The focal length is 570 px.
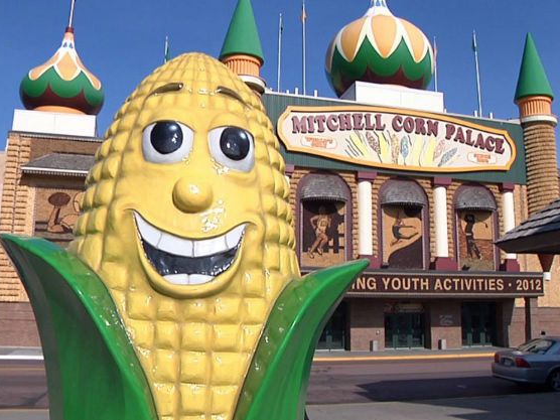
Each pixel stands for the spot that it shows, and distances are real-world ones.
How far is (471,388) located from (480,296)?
13.1 metres

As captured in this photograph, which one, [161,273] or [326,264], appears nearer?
[161,273]

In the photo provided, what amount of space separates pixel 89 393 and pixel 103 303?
0.45 meters

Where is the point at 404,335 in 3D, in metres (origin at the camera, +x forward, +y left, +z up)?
(26.65, -5.86, -5.93)

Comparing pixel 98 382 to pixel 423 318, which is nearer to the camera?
pixel 98 382

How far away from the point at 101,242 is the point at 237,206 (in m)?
0.79

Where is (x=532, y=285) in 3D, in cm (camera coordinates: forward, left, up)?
(2677, -1195, -358)

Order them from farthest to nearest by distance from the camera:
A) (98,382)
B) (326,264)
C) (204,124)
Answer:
(326,264)
(204,124)
(98,382)

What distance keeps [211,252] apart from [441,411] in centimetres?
863

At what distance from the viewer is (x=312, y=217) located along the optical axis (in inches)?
1025

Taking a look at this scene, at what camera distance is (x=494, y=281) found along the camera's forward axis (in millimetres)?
26368

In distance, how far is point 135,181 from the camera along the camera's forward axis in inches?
127

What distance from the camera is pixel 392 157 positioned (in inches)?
1061

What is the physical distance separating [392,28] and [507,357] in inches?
722

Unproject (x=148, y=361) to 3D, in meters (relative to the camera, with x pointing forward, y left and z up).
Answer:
(2.98, 0.69, -0.79)

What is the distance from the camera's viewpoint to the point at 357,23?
2770cm

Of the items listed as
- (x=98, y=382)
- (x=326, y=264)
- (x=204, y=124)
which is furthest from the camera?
(x=326, y=264)

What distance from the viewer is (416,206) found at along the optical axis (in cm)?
2716

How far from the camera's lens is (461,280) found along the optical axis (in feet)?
84.9

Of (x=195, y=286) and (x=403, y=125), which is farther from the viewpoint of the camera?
(x=403, y=125)

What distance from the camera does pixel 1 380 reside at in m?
14.1

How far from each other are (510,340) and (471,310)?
223cm

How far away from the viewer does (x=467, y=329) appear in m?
27.6
